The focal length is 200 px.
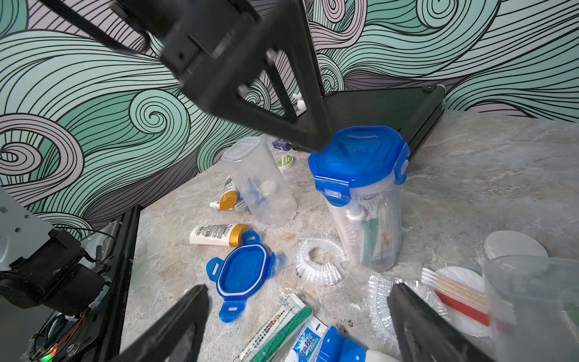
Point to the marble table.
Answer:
(486, 150)

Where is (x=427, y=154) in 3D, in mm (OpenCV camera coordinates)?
(244, -43, 373)

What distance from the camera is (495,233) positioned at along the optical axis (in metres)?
0.236

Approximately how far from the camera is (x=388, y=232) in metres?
0.213

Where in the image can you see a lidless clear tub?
(257, 181)

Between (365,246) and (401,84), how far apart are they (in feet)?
1.549

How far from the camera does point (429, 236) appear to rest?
0.263 meters

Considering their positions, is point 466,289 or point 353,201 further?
point 466,289

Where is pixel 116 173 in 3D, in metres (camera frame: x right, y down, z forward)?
(-0.516, -0.015, 0.585)

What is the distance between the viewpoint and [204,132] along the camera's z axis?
0.668 metres

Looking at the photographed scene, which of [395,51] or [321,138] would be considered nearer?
[321,138]

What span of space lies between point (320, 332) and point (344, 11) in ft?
2.265

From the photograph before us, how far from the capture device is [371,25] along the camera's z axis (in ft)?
1.713

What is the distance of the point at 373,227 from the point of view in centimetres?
20.3

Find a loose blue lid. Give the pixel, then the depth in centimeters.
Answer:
[243,276], 30.5 centimeters

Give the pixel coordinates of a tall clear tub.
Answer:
(384, 194)

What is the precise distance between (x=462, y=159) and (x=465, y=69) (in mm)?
195

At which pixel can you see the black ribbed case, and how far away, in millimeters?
(391,106), 411 millimeters

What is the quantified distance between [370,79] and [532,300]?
559 mm

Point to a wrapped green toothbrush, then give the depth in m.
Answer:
(279, 329), 0.235 m

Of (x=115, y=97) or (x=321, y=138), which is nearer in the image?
(x=321, y=138)

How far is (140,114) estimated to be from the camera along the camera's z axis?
56.7 cm

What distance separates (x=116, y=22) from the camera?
18.76 inches
